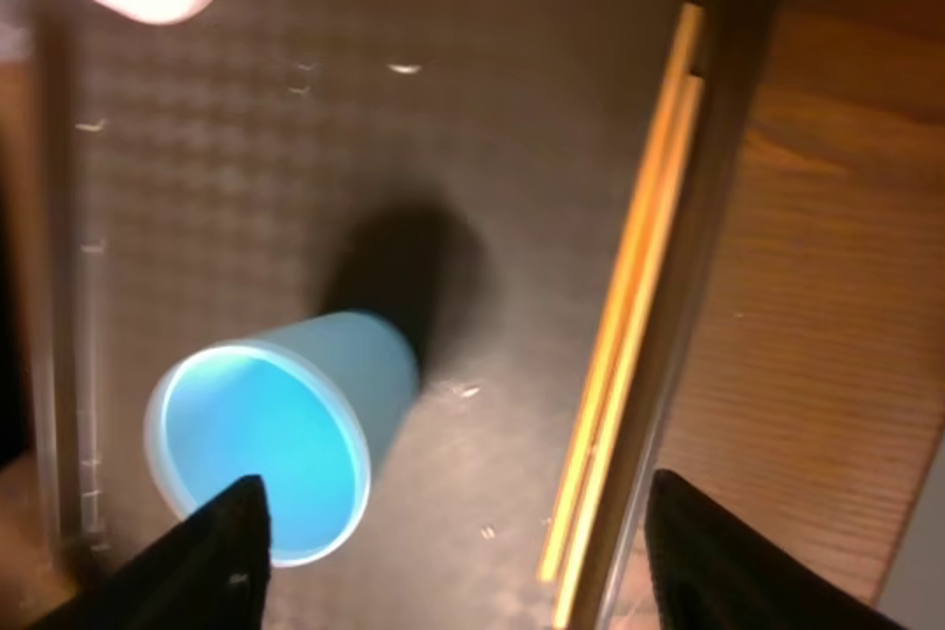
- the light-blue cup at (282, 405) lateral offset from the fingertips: 7.6 centimetres left
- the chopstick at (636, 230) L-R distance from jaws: 6.6 centimetres right
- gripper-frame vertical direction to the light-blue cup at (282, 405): down
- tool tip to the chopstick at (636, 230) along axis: 14.1 centimetres
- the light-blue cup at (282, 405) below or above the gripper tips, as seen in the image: above
